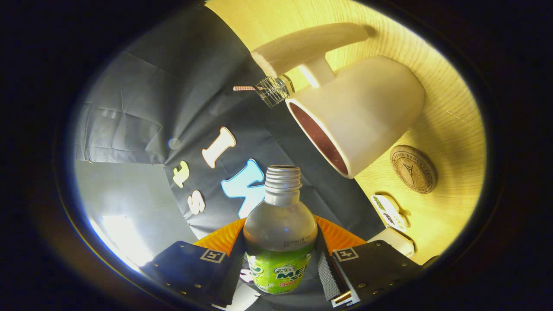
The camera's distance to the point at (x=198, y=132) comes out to 91.0 cm.
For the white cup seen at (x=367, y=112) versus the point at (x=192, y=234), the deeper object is the point at (x=192, y=234).
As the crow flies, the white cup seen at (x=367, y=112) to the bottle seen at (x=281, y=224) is 10.0 cm.
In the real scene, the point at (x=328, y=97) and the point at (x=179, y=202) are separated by 139.6 cm, point to point.
